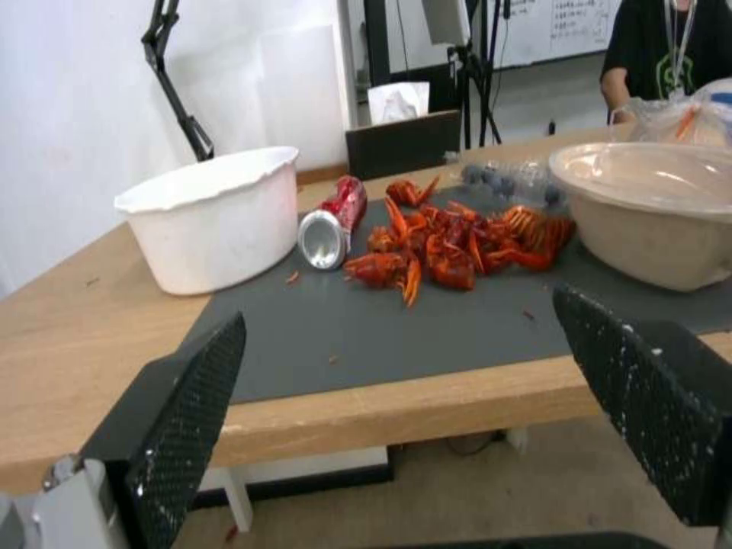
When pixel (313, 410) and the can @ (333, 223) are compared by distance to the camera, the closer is pixel (313, 410).
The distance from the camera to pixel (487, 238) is 38.5 centimetres.
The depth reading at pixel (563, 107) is 267.0 centimetres.
